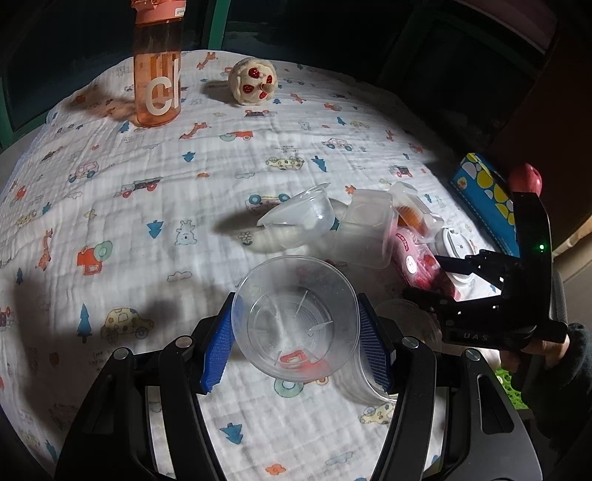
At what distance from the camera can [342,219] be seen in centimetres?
22.1

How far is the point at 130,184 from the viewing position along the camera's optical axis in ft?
0.637

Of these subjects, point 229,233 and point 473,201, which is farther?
point 473,201

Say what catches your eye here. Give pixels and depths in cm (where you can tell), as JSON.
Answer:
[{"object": "wrapper", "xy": [411, 255], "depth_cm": 22.4}, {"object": "clear plastic cup", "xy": [296, 318]}]

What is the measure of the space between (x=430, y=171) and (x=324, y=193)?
321 millimetres

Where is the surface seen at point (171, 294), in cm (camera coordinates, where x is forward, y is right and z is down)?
(15.4, -9.8, 4.3)

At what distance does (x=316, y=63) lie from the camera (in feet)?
1.691

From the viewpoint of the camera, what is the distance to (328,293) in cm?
12.4

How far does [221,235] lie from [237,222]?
0.020 metres

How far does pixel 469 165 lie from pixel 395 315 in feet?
1.102

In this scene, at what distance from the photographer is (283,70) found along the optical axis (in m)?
0.468

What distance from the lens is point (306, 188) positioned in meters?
0.255

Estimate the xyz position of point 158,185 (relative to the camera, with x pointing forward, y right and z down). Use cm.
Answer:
(20.3, -14.7, -5.7)

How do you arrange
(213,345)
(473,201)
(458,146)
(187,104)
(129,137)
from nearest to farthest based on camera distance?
(213,345) < (129,137) < (187,104) < (473,201) < (458,146)

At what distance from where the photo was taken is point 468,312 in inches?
5.38

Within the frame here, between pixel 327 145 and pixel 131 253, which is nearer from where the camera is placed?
pixel 131 253

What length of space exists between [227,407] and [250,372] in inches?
1.30

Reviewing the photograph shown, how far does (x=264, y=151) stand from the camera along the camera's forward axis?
0.895ft
